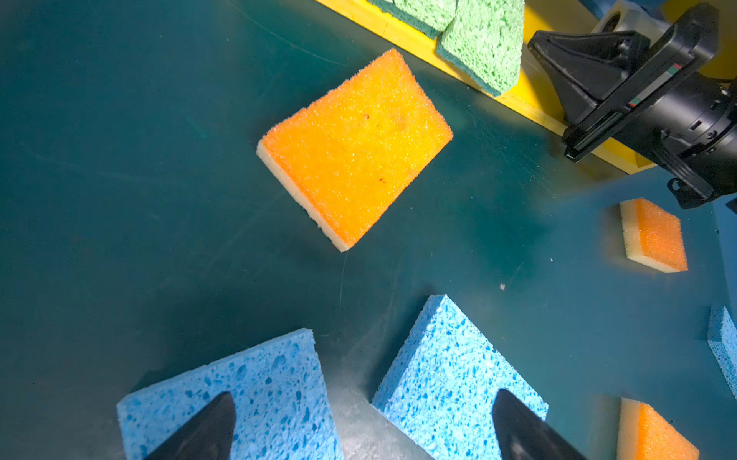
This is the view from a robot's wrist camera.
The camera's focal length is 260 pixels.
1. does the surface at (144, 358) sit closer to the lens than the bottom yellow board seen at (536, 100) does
Yes.
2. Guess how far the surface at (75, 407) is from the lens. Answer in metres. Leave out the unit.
0.098
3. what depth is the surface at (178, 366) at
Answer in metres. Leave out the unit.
0.114
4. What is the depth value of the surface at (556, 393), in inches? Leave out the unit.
8.6
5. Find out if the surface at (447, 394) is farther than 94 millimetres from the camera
Yes.
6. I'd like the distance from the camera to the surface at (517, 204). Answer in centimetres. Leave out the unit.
23.3
